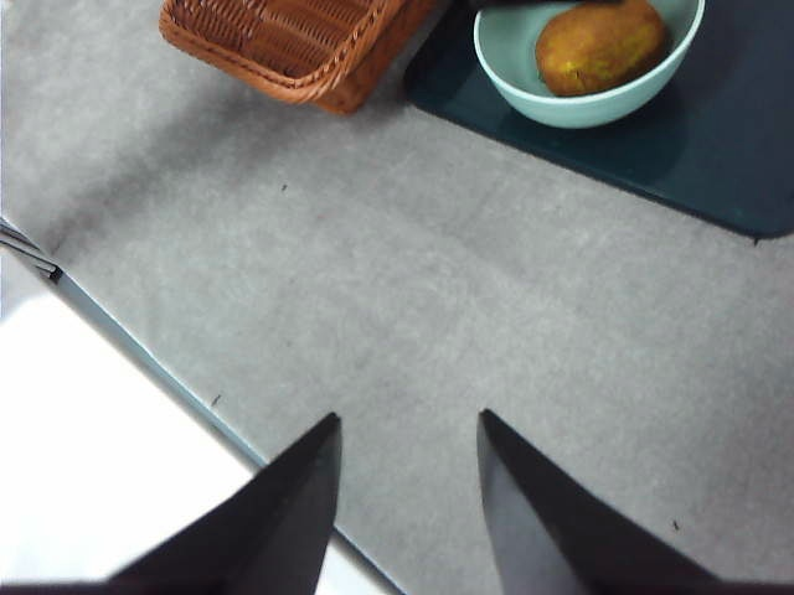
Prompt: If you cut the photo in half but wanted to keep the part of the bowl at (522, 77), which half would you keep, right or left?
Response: Right

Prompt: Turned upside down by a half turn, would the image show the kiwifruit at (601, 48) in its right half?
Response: No

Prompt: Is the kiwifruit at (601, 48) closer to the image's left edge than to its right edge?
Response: No

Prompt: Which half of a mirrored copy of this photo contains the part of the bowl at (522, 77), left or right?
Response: Left

